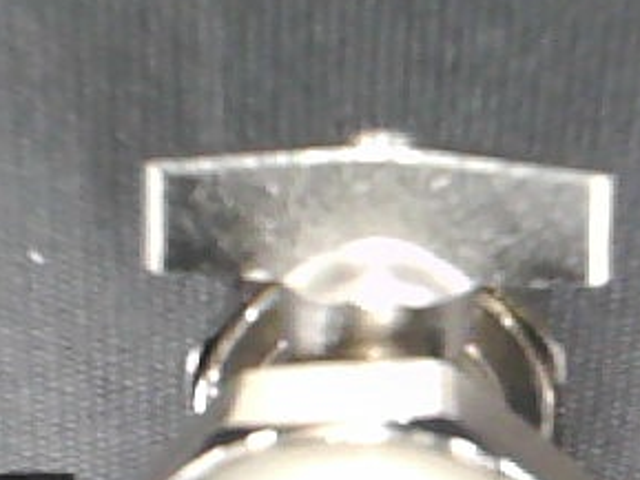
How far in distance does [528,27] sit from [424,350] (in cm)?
7.1

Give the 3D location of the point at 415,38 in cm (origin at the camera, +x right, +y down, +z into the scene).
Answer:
(1.4, -3.1, 16.6)

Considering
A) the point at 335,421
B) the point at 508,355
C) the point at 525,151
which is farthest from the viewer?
the point at 525,151

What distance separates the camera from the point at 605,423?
180 millimetres

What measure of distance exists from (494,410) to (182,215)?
0.039 m

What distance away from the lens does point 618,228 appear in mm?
171

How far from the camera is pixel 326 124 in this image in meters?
0.171

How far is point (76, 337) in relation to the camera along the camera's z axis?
0.600 ft

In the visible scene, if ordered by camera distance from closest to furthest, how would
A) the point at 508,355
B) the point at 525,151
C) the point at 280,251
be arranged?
the point at 280,251 → the point at 508,355 → the point at 525,151

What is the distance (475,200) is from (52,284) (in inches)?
3.55

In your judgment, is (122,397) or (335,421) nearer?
(335,421)

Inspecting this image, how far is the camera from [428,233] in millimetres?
115

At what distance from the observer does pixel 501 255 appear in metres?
0.115

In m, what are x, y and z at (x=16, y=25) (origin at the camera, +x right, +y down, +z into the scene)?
(-0.045, -0.032, 0.169)

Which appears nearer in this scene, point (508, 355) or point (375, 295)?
point (375, 295)

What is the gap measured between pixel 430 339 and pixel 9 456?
0.103 metres

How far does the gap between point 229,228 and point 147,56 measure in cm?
6.1

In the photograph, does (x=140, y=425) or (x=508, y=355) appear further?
(x=140, y=425)

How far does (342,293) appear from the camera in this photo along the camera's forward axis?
0.375ft

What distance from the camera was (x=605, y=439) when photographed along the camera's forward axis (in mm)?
181

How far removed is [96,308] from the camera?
18.1cm

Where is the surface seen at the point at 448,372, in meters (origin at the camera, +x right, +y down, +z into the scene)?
(0.012, 0.013, 0.103)

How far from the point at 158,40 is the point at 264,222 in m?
0.062
